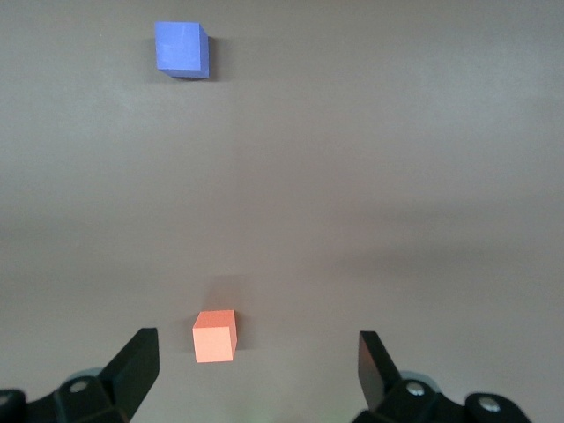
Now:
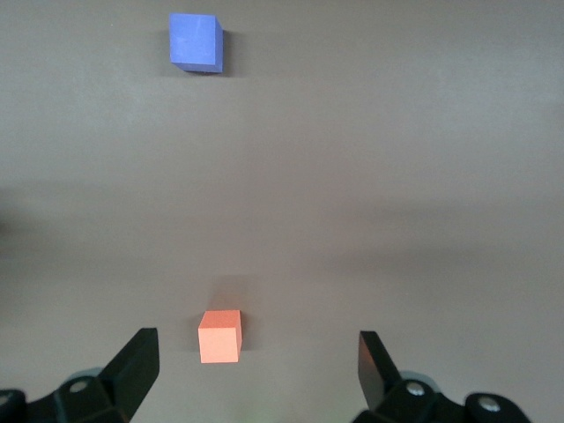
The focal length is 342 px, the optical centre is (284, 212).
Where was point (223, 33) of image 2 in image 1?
[208, 39]
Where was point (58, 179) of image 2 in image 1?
[52, 186]
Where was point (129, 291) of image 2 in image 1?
[124, 294]
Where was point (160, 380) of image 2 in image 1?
[159, 379]
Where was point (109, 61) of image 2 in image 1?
[99, 69]
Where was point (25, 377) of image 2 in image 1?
[23, 378]
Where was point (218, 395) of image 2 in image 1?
[215, 395]
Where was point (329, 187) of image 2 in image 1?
[317, 186]
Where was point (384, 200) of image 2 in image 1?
[372, 197]
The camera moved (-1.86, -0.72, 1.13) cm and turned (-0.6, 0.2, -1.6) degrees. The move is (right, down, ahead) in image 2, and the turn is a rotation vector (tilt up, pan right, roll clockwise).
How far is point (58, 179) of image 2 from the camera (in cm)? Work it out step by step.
Match in image 1: (52, 186)
Lens distortion: small
With the camera's turn undone = (52, 186) rotated by (0.6, -0.2, 1.6) degrees = (51, 176)
Shift in x = 51 - 58 = -7 px, too small to triangulate
Depth ≈ 53.5 cm
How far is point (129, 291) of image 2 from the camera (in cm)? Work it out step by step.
Match in image 1: (124, 294)
Lens distortion: small
With the camera's turn undone = (124, 294) rotated by (0.6, -0.2, 1.6) degrees = (121, 286)
Shift in x = 121 - 129 = -8 px, too small to triangulate
Depth ≈ 58.1 cm
